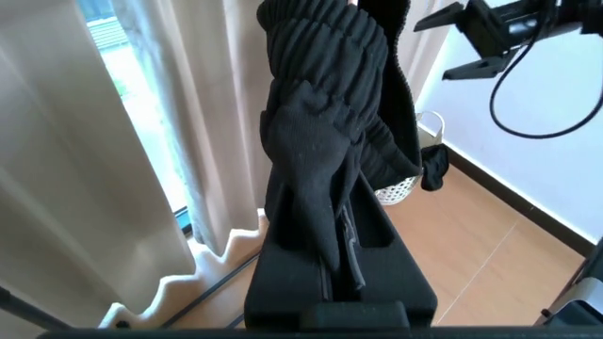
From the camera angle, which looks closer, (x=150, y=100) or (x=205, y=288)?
(x=150, y=100)

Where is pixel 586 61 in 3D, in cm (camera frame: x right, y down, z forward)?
(106.2, -39.3, 112.0)

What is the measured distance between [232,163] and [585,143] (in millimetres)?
1406

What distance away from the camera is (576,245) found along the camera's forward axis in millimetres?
1416

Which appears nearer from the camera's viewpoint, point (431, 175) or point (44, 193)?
point (44, 193)

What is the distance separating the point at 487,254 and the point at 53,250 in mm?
1651

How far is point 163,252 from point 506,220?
1.610 metres

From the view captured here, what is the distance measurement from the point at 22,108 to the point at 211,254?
947mm

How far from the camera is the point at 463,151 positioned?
169.1 cm

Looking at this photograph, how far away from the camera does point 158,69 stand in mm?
654

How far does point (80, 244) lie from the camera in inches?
31.62

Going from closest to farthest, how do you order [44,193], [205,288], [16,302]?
[16,302] < [44,193] < [205,288]

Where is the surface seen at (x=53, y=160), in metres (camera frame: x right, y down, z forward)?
(-0.519, -0.017, 0.645)

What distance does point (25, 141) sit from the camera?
583 millimetres

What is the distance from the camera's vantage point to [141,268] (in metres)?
1.095

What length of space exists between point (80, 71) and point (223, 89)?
12.61 inches

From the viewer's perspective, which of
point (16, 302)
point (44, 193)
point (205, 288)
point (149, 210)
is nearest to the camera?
point (16, 302)

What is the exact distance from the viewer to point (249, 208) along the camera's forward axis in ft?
4.139

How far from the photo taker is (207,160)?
965 millimetres

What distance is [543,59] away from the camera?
1.217 m

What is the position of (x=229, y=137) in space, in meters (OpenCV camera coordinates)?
(-0.208, -0.093, 0.933)

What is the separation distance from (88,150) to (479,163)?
1740 mm

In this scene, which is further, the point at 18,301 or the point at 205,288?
the point at 205,288
